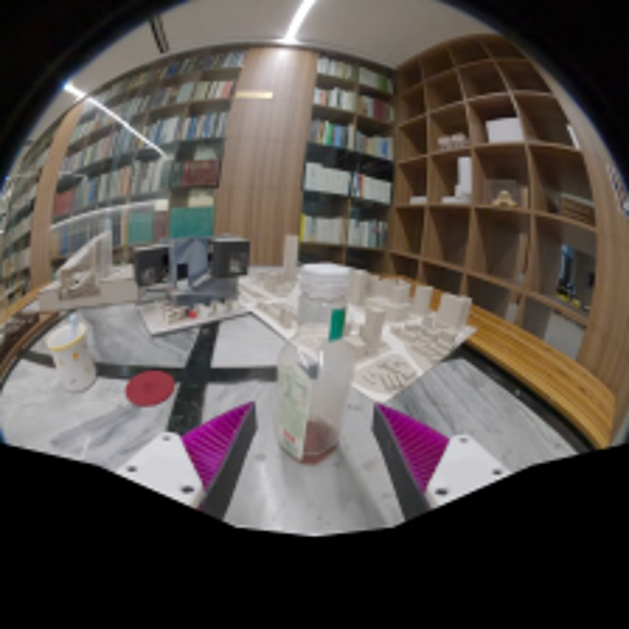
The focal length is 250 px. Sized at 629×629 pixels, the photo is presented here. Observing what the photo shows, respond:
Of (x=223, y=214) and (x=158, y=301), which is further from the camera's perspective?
(x=223, y=214)

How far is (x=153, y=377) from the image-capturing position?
336mm

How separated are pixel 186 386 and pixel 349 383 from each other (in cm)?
26.9

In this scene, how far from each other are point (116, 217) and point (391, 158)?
9.323 feet

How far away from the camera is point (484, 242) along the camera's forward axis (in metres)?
1.462

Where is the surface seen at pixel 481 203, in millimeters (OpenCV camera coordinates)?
(1199, -792, 1320)

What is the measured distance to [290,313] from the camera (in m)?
0.569

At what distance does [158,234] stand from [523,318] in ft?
9.515

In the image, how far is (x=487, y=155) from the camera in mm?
1161

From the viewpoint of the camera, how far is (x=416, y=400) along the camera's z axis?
0.356 m

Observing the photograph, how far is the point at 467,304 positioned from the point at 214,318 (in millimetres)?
762

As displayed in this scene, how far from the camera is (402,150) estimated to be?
2054 mm

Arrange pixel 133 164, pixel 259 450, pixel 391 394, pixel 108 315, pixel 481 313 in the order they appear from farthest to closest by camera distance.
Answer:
pixel 133 164
pixel 481 313
pixel 108 315
pixel 391 394
pixel 259 450

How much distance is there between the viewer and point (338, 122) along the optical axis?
2087 millimetres

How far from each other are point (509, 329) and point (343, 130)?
2.224 m

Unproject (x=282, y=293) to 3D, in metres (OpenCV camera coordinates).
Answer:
(-0.116, -0.073, 0.869)

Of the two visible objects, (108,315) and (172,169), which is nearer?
(108,315)

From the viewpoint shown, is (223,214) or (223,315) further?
(223,214)

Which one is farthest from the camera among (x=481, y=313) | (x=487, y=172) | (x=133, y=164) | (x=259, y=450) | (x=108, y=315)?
(x=133, y=164)

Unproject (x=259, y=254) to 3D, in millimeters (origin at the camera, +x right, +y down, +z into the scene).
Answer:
(-488, -529, 2100)

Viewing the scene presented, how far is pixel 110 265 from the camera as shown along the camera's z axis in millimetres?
661

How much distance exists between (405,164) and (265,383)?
2.528 metres

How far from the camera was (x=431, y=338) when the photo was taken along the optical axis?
56.9 centimetres
